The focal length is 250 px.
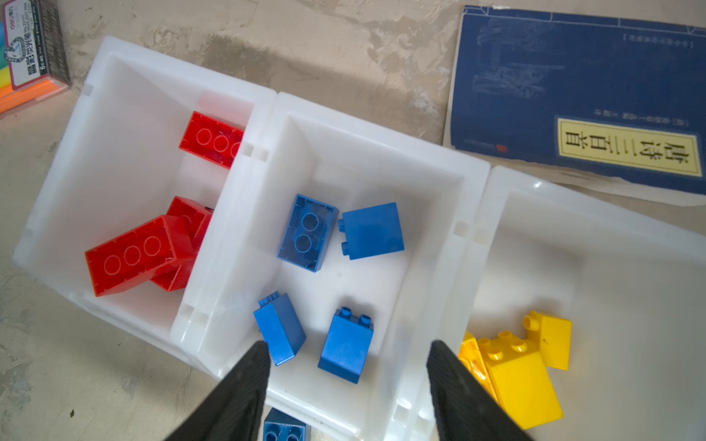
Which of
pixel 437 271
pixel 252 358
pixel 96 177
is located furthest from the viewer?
pixel 96 177

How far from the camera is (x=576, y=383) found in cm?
16.2

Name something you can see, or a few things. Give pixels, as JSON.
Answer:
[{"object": "blue bin", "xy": [381, 168]}]

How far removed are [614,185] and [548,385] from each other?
13.9cm

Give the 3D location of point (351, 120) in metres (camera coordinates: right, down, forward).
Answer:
(0.001, -0.049, 0.136)

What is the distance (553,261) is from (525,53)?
0.155 meters

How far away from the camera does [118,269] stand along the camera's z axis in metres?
0.175

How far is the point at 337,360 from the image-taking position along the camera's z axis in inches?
7.22

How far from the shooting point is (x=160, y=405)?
0.212 metres

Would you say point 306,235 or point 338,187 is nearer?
point 306,235

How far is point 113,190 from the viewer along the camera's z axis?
18.6 cm

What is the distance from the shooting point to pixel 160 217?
17.5 cm

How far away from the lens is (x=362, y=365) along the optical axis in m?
0.182

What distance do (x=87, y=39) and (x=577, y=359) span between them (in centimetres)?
50.6

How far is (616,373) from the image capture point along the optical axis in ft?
0.465

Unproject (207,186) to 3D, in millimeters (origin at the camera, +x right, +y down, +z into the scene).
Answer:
(-128, -26, 225)

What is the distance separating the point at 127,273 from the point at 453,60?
0.298 m

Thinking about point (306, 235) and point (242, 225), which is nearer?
point (242, 225)
